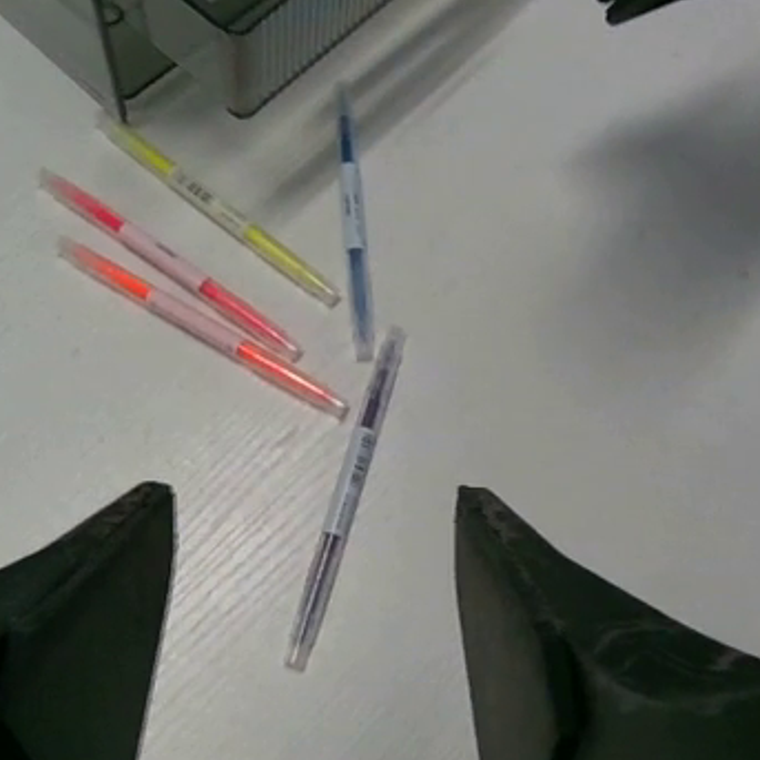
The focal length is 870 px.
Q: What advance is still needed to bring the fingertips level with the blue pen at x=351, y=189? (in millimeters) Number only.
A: 268
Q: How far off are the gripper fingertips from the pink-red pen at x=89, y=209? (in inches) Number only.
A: 11.9
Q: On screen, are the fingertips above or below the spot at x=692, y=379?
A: below
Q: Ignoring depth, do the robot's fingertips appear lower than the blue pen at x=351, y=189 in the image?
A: yes
